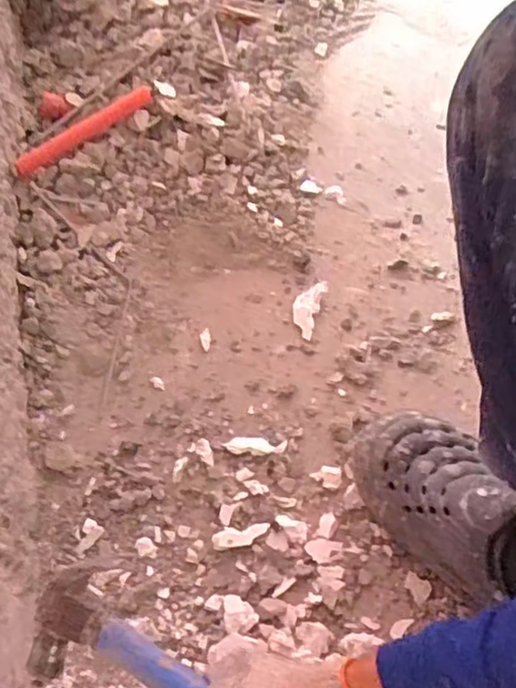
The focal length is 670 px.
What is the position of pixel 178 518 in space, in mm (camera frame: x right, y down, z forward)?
(-80, 176, 658)

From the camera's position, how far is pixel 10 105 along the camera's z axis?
87.9 cm

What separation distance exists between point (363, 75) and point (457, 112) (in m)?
0.627

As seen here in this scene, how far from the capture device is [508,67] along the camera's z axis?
34.6cm

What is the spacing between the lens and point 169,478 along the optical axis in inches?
26.71

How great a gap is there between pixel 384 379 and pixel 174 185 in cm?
35.6

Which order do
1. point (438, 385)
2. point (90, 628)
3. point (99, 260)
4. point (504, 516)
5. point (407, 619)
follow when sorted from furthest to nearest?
point (99, 260) → point (438, 385) → point (407, 619) → point (504, 516) → point (90, 628)

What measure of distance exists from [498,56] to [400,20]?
2.427ft

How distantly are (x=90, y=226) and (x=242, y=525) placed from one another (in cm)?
40.8

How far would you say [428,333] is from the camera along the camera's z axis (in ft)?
2.490

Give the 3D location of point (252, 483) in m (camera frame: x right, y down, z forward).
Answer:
(-0.006, 0.142, 0.672)

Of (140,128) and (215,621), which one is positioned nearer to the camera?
(215,621)

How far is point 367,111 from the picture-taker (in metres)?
0.934

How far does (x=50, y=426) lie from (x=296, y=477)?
27.0 centimetres

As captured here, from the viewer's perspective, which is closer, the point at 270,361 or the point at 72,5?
the point at 270,361

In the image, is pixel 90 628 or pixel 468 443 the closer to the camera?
pixel 90 628

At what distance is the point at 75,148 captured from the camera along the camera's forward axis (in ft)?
2.791

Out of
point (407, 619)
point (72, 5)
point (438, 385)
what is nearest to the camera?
point (407, 619)

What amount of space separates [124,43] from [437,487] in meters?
0.756

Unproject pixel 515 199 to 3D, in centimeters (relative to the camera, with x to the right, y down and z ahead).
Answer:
(12.9, -7.1, 35.4)

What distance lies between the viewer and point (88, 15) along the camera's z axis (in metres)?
1.030

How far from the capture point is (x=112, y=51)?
98.3 cm

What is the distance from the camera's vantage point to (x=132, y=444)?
27.60 inches
